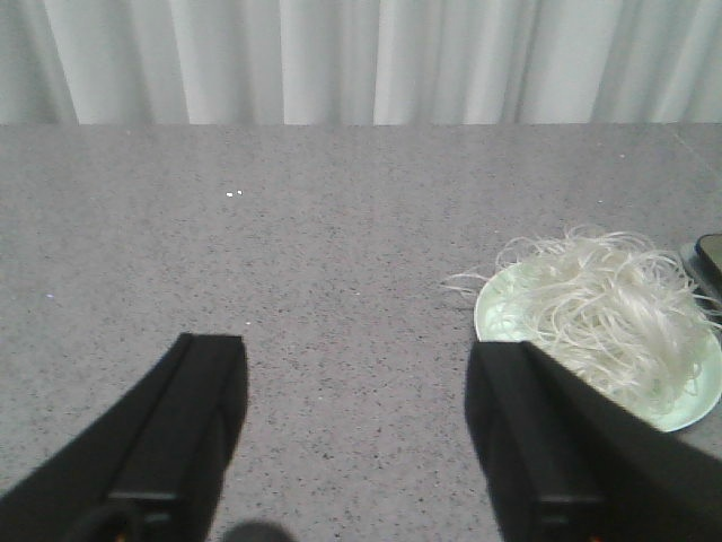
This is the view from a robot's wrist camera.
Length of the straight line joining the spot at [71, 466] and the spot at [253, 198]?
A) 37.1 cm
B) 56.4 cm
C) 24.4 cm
B

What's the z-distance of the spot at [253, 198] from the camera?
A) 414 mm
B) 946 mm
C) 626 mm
C

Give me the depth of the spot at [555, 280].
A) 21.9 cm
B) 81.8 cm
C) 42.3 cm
C

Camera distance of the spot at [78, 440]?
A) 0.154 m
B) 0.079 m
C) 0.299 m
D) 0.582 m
B

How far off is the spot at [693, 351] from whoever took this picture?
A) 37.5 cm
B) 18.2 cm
A

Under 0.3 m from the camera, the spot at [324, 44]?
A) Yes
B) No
B

